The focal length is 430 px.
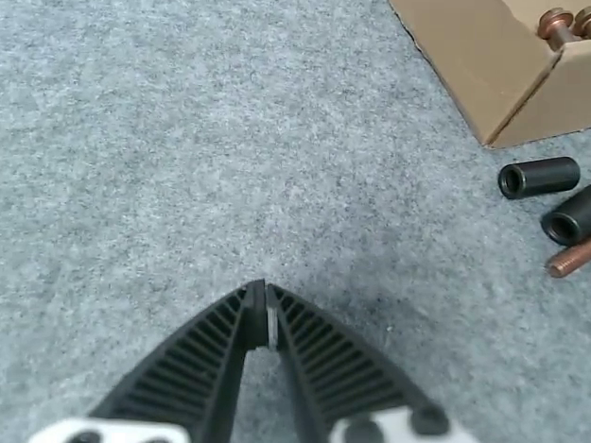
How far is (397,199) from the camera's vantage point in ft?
0.706

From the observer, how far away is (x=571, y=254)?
0.669 ft

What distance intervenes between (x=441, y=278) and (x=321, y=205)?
65 millimetres

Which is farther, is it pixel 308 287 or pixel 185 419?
pixel 308 287

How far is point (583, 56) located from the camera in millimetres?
183

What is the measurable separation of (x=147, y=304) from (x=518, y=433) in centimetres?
15.9

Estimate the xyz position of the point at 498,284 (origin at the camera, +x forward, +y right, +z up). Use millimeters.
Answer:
(200, 95, -29)

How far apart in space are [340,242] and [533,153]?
0.422 feet

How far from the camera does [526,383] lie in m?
0.180

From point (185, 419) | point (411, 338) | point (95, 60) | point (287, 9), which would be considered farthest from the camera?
point (287, 9)

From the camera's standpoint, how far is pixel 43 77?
0.732 ft

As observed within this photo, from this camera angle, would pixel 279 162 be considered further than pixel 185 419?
Yes

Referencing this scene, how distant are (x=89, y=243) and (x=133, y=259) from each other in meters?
0.021

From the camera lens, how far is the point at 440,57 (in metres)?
0.250

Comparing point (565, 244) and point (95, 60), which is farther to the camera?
point (95, 60)

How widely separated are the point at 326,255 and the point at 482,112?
11.9cm

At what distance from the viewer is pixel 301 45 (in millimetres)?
259

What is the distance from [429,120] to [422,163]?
32mm

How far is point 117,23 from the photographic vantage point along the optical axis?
0.248 meters

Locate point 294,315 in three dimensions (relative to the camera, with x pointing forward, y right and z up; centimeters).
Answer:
(11.7, 0.0, -2.6)

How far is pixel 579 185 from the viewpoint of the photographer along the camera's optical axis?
0.234 meters

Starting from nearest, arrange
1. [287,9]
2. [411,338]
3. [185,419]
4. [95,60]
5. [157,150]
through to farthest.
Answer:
[185,419]
[411,338]
[157,150]
[95,60]
[287,9]

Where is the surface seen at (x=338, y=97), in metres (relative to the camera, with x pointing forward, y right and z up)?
(0.243, 0.025, 0.070)
